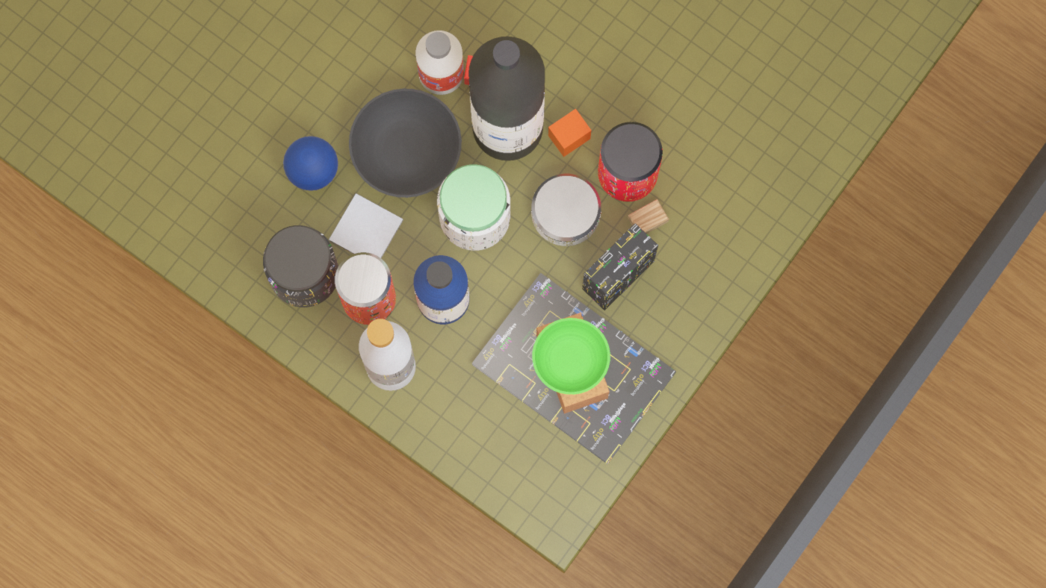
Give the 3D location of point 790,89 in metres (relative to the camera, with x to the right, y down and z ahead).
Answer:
(0.333, -0.254, 3.023)

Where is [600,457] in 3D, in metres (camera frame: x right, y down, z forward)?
(0.093, 0.197, 2.921)

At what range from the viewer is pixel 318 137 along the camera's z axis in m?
2.964

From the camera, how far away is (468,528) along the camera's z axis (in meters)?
3.677

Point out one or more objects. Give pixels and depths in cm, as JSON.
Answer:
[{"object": "bottle", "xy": [440, 62], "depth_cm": 292.3}, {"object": "ball", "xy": [310, 163], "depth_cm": 293.6}]

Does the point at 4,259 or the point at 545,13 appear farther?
the point at 4,259

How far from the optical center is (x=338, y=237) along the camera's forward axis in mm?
2979

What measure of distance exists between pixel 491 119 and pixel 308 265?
11.04 inches

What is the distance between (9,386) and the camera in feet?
12.202

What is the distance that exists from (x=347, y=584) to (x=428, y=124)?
0.933 meters

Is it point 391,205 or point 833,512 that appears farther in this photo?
point 833,512

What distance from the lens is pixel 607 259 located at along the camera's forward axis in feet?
9.457

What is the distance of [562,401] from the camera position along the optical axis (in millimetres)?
2880

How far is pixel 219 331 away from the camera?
12.257 feet

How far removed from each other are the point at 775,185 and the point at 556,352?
1.171ft

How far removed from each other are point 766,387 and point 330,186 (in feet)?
3.229

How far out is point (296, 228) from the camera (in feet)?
9.474

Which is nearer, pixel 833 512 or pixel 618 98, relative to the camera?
pixel 618 98
